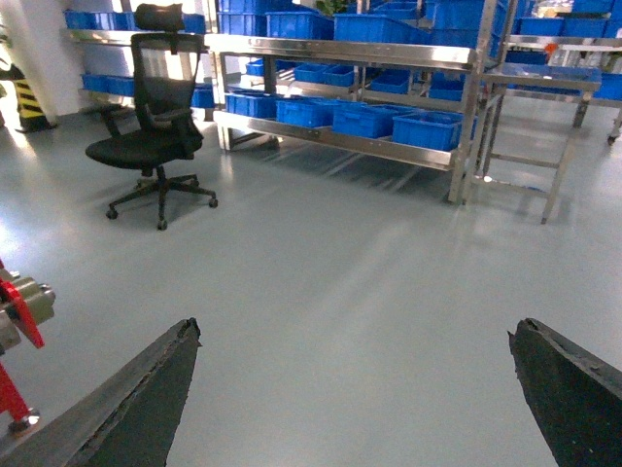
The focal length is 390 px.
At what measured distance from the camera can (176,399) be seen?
87 millimetres

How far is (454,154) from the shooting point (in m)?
2.260

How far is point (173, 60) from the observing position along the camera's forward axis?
2178 mm

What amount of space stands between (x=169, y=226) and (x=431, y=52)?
1694mm

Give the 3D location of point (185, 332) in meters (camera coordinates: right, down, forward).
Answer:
(-0.031, 0.021, 0.091)

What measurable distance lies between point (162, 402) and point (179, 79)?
7.924 feet

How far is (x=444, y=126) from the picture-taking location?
7.173 feet

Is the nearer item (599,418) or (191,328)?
(599,418)

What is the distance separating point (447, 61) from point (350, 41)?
0.597m

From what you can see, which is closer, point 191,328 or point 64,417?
point 64,417

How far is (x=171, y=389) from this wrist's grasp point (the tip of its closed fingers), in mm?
45

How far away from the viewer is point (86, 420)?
0.065m

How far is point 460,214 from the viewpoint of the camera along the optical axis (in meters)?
2.336

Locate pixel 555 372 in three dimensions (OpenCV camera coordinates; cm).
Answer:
(5.2, 2.8, 8.4)

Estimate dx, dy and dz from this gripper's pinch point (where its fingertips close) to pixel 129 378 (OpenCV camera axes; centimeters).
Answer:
(-4.5, 0.4, -2.7)

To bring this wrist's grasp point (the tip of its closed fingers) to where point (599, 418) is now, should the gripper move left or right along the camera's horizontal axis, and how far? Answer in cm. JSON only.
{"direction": "right", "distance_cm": 4.5}

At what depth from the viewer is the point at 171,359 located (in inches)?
3.23

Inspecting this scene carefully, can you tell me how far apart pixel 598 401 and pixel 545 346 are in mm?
16

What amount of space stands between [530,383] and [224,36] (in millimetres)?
3065

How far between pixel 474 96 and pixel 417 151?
412 mm

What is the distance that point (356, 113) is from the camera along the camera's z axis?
2.477 m

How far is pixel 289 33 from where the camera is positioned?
7.976ft

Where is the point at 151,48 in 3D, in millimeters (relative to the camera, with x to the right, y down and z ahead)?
(-950, -1106, 2226)
